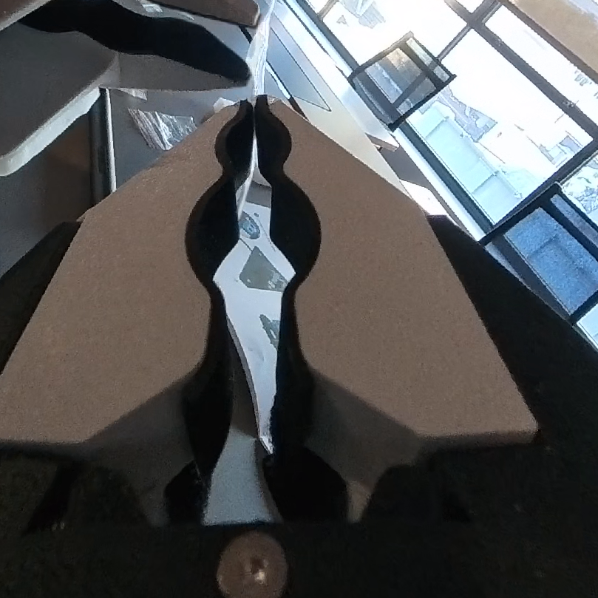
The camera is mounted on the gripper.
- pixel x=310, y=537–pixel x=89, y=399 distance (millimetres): 29
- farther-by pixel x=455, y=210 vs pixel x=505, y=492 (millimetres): 3803
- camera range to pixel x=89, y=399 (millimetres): 72
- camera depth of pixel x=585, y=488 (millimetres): 68
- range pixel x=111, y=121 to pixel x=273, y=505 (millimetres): 300
